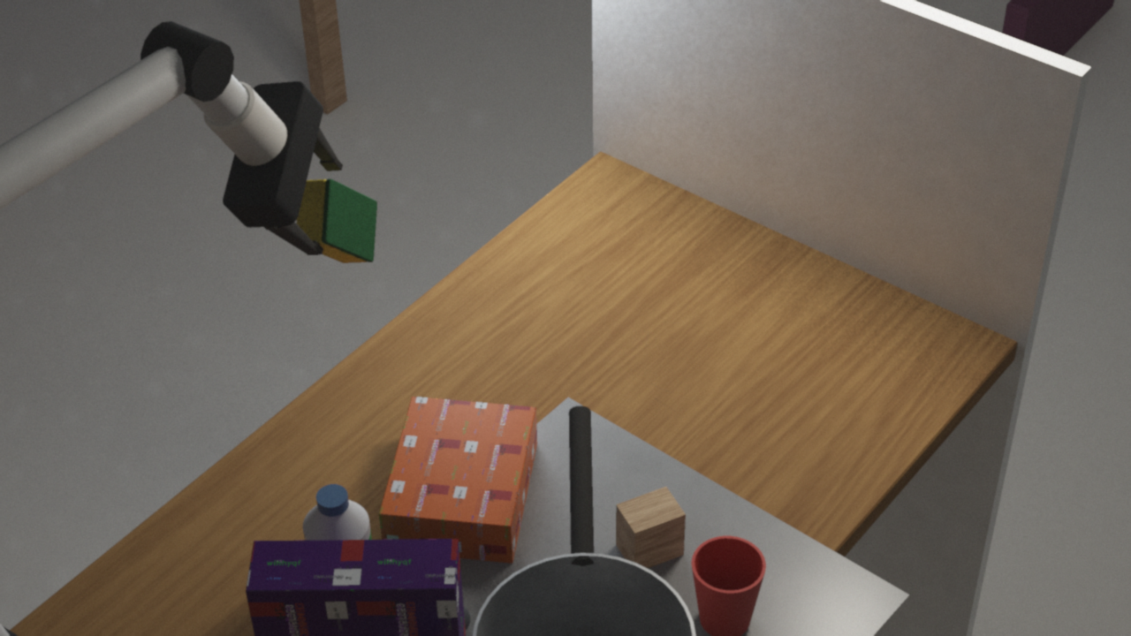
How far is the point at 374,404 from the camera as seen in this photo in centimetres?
206.7

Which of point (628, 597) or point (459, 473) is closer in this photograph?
point (628, 597)

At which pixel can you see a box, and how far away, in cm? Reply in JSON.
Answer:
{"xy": [461, 476], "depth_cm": 190.8}

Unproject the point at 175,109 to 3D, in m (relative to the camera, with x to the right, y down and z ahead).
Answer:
(-0.814, -0.436, 3.931)

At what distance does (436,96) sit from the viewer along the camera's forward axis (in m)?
3.949

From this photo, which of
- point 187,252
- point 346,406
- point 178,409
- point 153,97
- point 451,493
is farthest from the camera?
point 187,252

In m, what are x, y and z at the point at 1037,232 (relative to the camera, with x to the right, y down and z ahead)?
(0.506, -0.091, 2.018)

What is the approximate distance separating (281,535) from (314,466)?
0.324ft

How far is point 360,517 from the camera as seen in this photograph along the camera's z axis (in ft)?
5.937

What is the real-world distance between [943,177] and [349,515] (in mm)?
754

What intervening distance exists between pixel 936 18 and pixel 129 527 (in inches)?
67.02

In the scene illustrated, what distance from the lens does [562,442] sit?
2.020 metres

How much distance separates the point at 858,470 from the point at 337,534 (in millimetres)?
561

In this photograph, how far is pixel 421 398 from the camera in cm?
199.1

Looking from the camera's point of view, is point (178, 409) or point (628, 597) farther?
point (178, 409)

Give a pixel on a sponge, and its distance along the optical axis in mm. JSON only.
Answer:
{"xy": [338, 220], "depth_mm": 1852}

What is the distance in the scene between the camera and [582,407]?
6.081 feet

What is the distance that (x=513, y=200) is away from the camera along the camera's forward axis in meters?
3.691

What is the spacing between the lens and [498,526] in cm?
185.9
